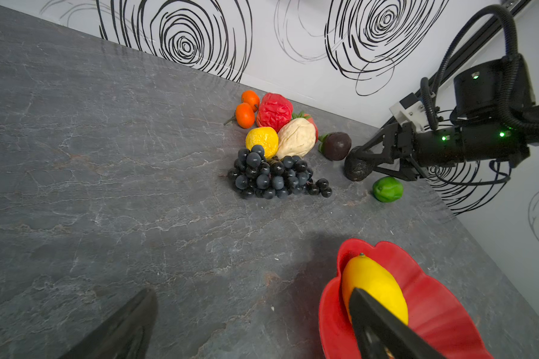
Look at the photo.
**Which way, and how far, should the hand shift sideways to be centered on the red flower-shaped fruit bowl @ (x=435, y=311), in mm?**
Right by 242 mm.

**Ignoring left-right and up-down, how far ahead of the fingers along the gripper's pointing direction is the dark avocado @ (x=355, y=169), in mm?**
325 mm.

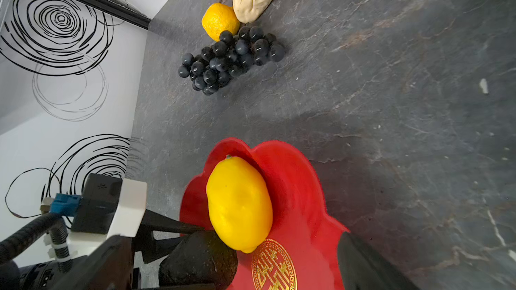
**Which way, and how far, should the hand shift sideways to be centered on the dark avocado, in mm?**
Left by 35 mm.

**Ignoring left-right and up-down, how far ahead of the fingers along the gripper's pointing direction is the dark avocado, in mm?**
79 mm.

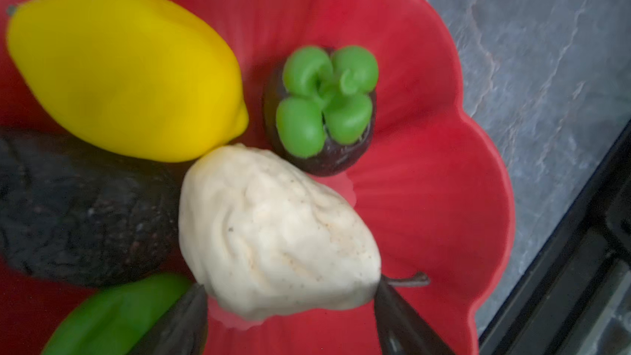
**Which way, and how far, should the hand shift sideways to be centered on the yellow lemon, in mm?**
Left by 58 mm.

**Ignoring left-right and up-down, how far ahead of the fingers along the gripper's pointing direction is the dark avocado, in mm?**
9 mm.

